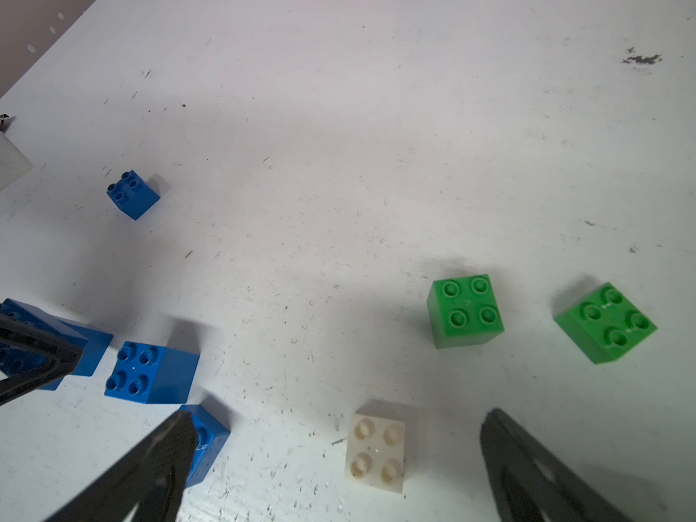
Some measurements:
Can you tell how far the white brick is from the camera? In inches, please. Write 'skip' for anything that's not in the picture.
6.4 inches
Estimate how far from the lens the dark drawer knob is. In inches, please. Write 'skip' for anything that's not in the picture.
skip
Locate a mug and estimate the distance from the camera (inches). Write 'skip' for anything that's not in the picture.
skip
